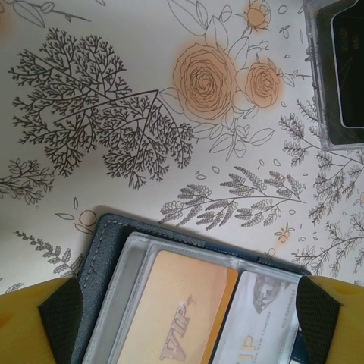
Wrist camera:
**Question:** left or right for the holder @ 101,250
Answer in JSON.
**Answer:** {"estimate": "left"}

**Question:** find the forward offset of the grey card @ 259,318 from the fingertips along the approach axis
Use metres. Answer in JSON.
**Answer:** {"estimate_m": 0.053}

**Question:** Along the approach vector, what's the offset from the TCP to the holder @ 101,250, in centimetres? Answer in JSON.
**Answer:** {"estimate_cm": 3.3}

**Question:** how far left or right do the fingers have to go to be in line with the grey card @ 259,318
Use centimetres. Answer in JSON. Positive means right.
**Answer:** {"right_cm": 4.4}

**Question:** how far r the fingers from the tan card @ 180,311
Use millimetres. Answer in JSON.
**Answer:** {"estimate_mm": 60}

